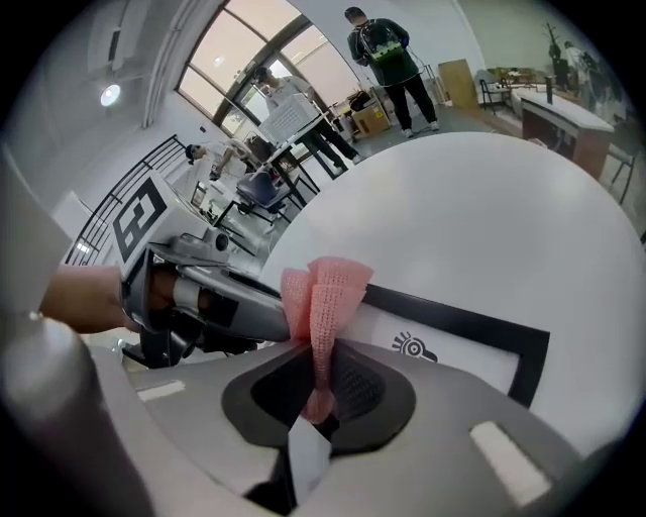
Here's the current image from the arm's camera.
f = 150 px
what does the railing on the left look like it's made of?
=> dark metal, it seems
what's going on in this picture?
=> a gripper is holding a pink cloth by a round white table, with several people standing and working in the room behind.
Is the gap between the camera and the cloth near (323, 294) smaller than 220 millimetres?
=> Yes.
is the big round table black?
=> no, it's white
